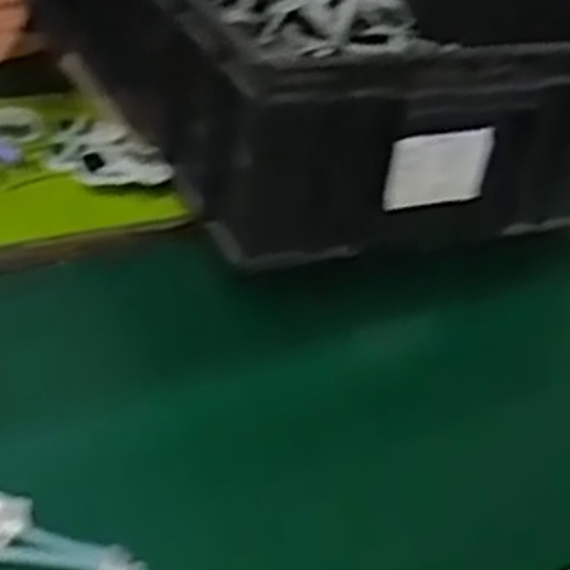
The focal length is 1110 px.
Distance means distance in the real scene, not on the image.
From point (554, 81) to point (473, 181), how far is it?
99mm

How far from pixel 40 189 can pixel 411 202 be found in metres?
0.298

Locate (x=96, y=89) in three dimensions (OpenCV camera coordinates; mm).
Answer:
(-186, -193, 1098)

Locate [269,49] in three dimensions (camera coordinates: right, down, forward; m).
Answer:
(-0.016, -0.244, 1.156)

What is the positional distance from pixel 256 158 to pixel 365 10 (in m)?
0.428

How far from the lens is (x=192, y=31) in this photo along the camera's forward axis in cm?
83.7

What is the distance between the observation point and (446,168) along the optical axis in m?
0.878

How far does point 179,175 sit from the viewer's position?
944 mm

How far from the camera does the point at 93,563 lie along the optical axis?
584 mm

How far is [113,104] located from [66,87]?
0.060 m

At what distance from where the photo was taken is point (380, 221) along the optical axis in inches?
35.38

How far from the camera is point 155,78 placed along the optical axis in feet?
3.454

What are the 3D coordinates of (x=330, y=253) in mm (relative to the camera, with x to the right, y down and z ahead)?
(36, -26, 899)

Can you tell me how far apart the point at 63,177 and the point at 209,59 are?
0.177m

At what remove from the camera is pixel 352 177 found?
0.863 meters

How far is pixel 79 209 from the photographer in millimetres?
889

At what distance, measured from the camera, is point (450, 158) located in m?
0.876

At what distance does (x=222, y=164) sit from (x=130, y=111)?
264 millimetres
